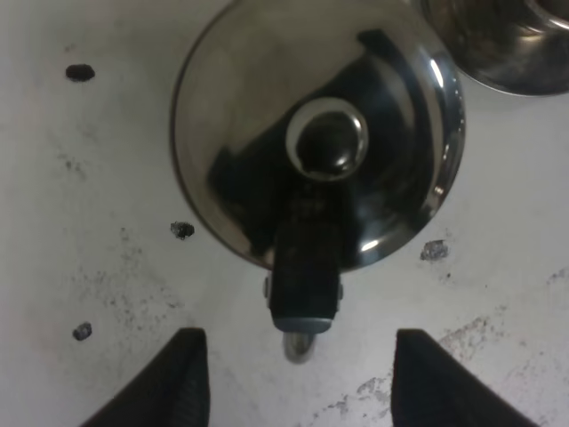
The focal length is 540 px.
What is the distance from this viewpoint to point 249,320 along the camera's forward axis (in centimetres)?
21.8

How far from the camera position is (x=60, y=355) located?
22.0cm

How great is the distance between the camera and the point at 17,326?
21.9cm

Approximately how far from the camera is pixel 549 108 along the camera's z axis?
0.692 feet

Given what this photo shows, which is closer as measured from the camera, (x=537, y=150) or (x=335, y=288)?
(x=335, y=288)

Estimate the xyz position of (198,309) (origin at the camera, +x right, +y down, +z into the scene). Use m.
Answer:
(-0.037, 0.038, 0.218)

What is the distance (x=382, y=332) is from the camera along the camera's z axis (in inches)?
8.58

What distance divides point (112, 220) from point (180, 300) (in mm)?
42

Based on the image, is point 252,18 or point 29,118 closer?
point 252,18

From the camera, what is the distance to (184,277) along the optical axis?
0.217 meters

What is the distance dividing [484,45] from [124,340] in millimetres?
180

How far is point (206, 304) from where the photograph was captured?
0.714 feet

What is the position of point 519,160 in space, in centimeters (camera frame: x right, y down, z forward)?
(9.0, -2.1, 21.3)

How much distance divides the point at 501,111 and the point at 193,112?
130mm

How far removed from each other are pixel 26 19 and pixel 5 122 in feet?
0.133

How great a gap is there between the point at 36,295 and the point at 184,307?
0.195 feet

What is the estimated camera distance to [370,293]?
217 millimetres

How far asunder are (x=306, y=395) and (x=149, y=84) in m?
0.139

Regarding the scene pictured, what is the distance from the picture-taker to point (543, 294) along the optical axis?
216 millimetres

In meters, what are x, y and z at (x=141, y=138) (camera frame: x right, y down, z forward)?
(-0.058, -0.030, 0.213)

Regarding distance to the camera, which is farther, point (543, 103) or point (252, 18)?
point (543, 103)
